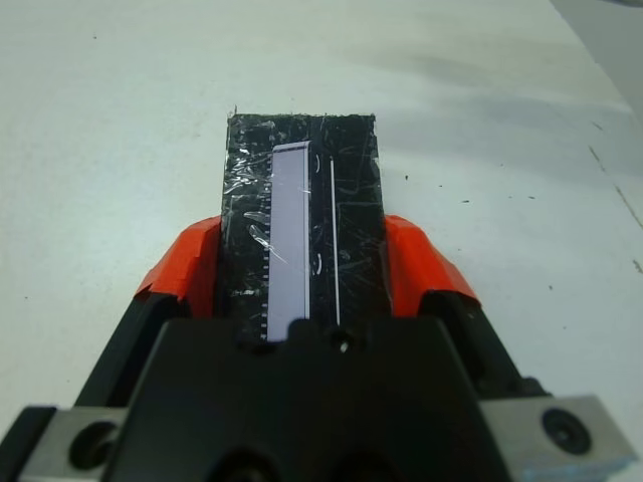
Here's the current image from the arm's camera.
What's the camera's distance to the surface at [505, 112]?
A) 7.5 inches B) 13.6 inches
A) 7.5 inches
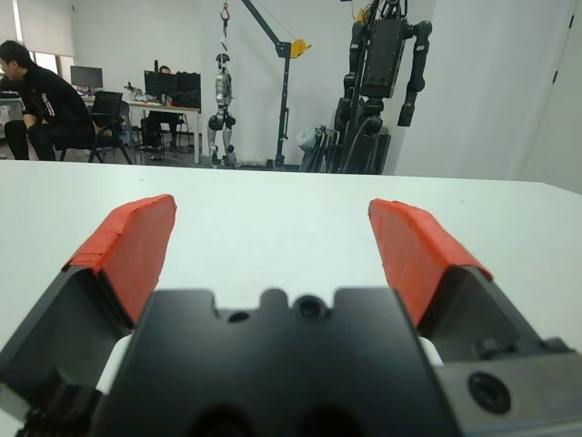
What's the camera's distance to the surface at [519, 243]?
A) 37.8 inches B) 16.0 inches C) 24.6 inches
B) 16.0 inches
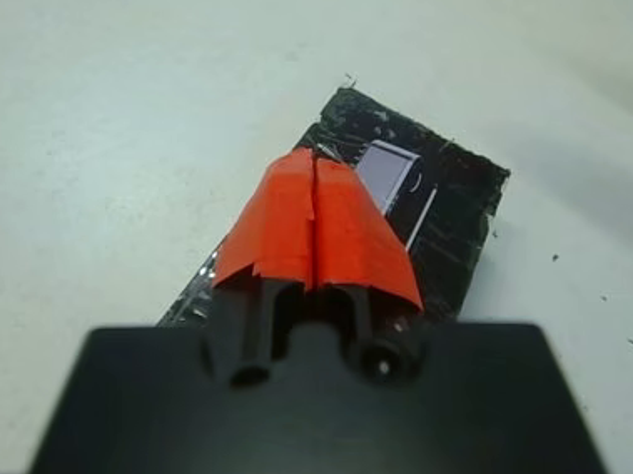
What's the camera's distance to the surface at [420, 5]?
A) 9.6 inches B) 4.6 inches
A) 9.6 inches
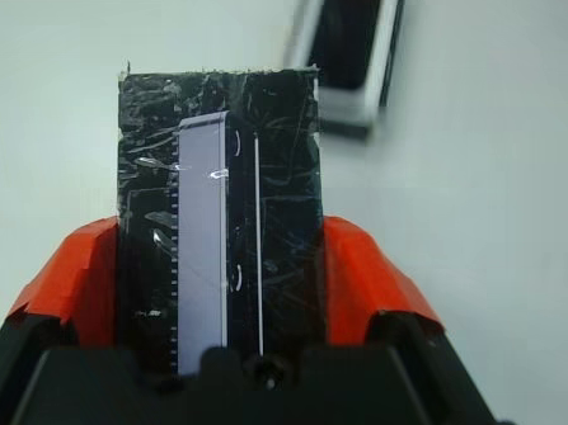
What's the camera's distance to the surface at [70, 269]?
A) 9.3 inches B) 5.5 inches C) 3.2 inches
C) 3.2 inches
